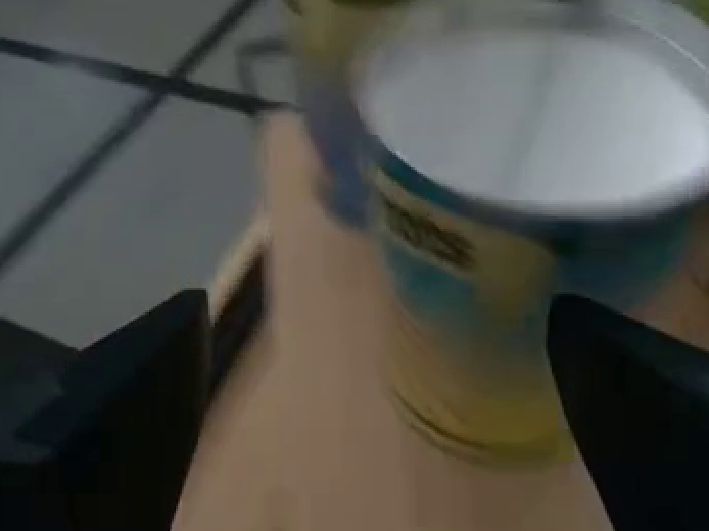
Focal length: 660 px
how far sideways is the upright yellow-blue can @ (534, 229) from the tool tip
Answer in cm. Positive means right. 2.2
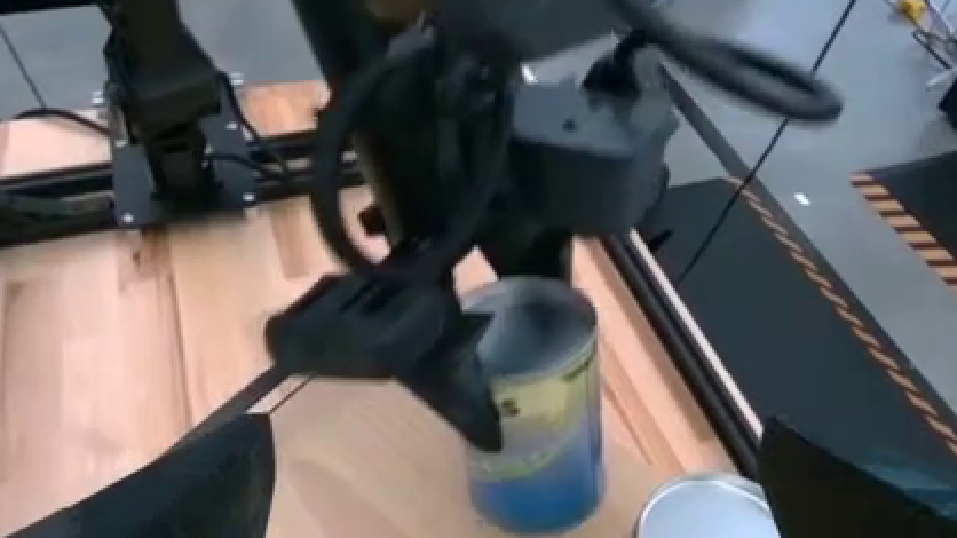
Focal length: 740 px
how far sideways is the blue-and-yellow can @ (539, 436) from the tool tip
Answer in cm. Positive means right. 2.2
